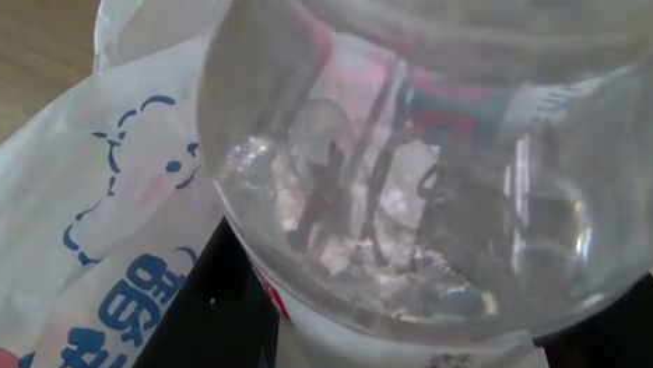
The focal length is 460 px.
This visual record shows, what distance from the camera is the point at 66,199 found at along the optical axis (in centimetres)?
15.7

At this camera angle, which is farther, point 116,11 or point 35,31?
point 35,31

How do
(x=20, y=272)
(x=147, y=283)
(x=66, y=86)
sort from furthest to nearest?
(x=66, y=86) > (x=147, y=283) > (x=20, y=272)

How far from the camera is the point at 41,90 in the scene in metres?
0.26

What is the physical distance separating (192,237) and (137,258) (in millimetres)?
22

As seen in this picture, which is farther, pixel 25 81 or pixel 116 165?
pixel 25 81

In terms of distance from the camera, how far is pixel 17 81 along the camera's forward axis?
0.26 meters

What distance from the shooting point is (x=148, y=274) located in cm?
19.1

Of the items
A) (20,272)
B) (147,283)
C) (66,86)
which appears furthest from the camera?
(66,86)

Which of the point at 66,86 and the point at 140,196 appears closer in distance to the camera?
the point at 140,196

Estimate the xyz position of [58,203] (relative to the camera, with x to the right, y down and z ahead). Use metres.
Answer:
(-0.088, 0.006, 0.156)

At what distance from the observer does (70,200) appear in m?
0.16

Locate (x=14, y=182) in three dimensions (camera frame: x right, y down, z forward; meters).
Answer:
(-0.097, 0.000, 0.150)

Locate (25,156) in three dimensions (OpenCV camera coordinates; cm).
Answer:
(-9.5, -0.9, 15.2)

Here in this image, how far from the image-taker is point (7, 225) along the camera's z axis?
0.488 ft

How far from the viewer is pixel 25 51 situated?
0.27 meters

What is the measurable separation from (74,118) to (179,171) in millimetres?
38

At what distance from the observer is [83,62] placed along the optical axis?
0.27 m

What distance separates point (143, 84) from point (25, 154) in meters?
0.04

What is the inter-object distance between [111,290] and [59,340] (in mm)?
23

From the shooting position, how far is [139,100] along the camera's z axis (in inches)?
6.64

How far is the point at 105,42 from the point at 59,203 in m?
0.06
